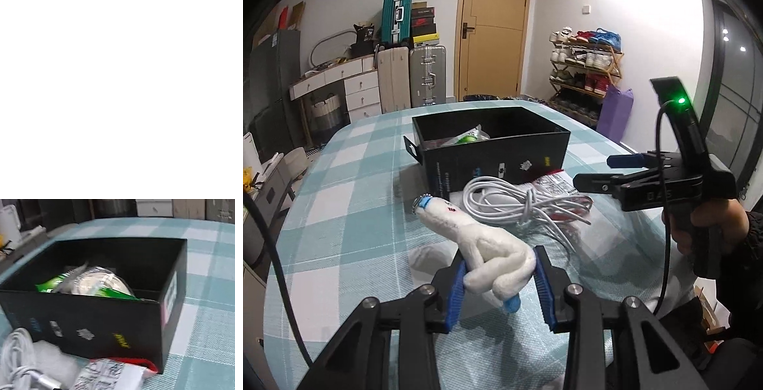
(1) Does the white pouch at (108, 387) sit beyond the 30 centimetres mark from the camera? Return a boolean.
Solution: false
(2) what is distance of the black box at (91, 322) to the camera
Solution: 15.9 centimetres
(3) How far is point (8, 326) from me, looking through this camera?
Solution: 26.8 centimetres
